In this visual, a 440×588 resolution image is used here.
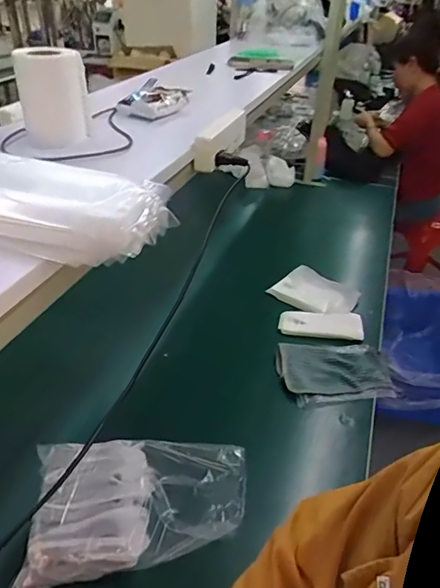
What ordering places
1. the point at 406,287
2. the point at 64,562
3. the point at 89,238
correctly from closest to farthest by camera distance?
the point at 89,238, the point at 64,562, the point at 406,287

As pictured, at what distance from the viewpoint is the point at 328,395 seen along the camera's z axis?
91.9 cm

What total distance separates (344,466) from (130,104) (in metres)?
0.71

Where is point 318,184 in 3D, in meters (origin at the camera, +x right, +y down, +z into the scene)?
(0.397, -0.442, 1.879)

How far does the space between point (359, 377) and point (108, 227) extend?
28.34 inches

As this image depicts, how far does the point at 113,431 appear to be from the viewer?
3.248 ft

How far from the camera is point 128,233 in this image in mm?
390

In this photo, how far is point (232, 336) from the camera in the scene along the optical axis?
161.8 centimetres

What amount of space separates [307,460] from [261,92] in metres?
0.96

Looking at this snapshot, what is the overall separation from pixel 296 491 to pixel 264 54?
1161 millimetres

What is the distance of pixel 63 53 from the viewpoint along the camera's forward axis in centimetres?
59.6

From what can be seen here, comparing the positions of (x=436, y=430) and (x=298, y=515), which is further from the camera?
(x=436, y=430)

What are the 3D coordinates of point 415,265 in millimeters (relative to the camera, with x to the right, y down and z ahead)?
(1099, -158, 2620)

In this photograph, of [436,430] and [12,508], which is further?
[436,430]

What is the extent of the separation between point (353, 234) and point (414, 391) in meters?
0.66

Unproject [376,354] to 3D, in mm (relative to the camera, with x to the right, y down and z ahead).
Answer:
(339, 130, 1012)

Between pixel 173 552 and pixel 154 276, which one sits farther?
pixel 154 276

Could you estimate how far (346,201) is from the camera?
1.91m

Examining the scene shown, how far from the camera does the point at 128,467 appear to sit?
0.71m

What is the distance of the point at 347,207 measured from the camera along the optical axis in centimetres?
191.6

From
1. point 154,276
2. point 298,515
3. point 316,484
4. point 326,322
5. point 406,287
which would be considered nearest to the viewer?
point 298,515

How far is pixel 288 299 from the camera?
1192 mm

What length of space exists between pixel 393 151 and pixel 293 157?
42.0 cm
